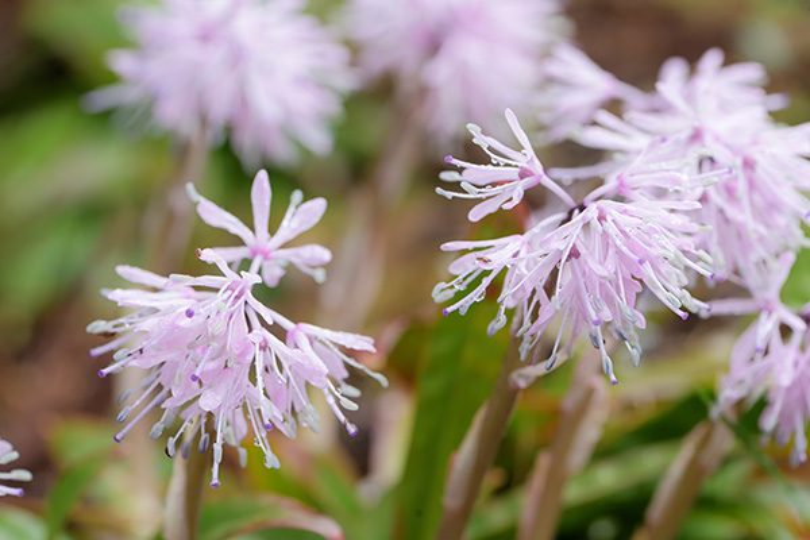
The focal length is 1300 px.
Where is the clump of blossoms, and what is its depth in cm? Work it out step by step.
Pixel: (231, 339)
Edge pixels: (158, 436), (326, 204)
Size in the image = sqrt((326 - 158)^2 + (436 - 204)^2) = 286 px
Actual size: about 3.8 cm
Depth = focal length * actual size / size in the image = 1300 * 3.8 / 286 = 17.3 cm
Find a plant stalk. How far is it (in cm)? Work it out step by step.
Pixel: (371, 226)
Edge pixels: (342, 323), (412, 107)
Size in the image = sqrt((412 - 342)^2 + (323 - 107)^2) = 227 px
Actual size: about 5.1 cm
Depth = focal length * actual size / size in the image = 1300 * 5.1 / 227 = 29.2 cm
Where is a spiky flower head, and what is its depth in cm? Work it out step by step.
Pixel: (571, 254)
Edge pixels: (439, 192), (706, 308)
Size in the image = sqrt((706 - 439)^2 + (308 - 192)^2) = 291 px
Actual size: about 3.8 cm
Depth = focal length * actual size / size in the image = 1300 * 3.8 / 291 = 17.0 cm
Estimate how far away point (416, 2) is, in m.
0.26
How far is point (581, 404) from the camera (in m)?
0.20
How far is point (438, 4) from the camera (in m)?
0.26
